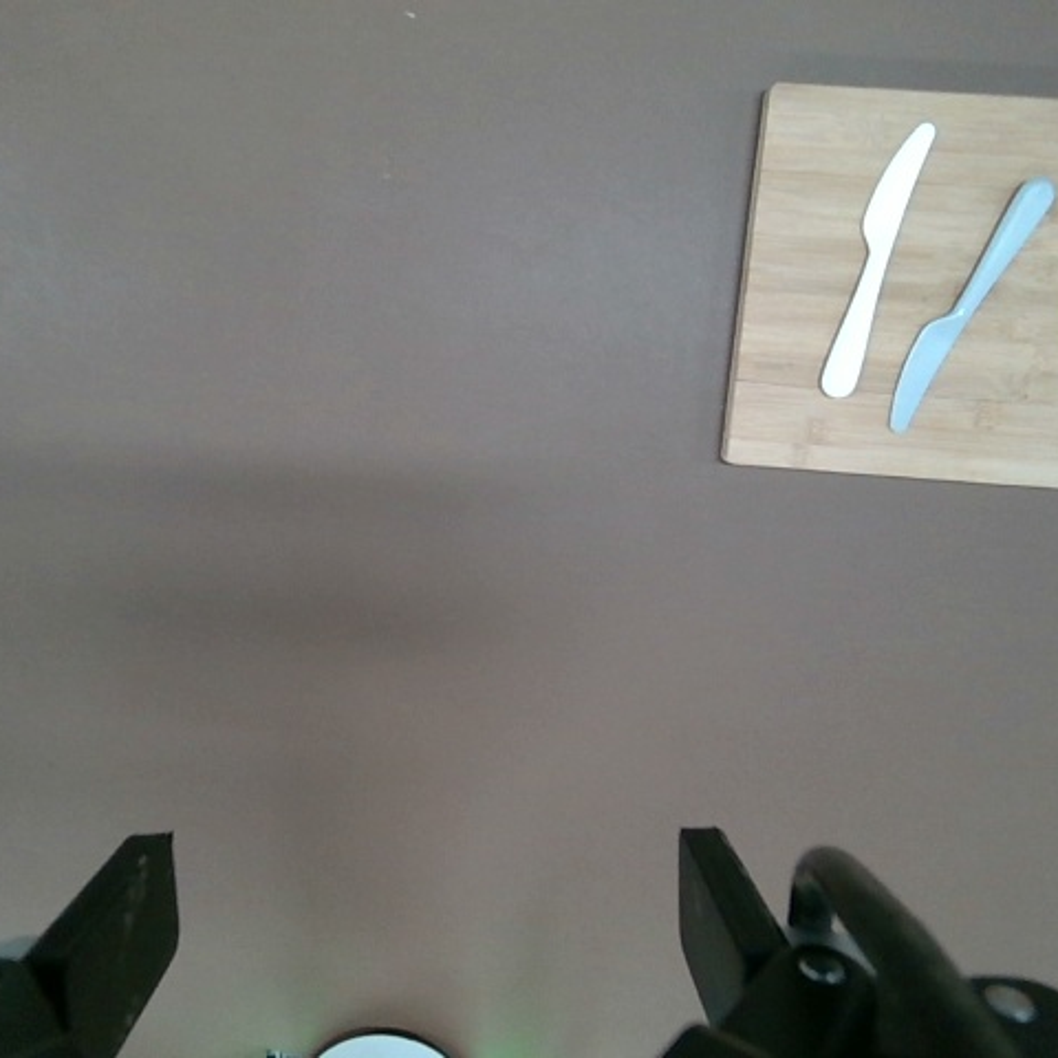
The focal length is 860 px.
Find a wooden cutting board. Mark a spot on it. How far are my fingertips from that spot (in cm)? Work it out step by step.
Where the fingertips would meet: pixel (427, 843), depth ≈ 16.4 cm
Wooden cutting board: pixel (1019, 408), depth ≈ 56.1 cm
Ahead = object depth - fingertip depth = 56.1 - 16.4 = 39.7 cm
Right of the fingertips ≈ 36.7 cm
Down from the fingertips ≈ -14.2 cm
Straight-line distance = √(ahead² + right² + down²) = √(39.7² + 36.7² + (-14.2)²) = 55.9 cm
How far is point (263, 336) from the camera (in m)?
0.58
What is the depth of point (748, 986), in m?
0.11
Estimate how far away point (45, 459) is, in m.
0.60
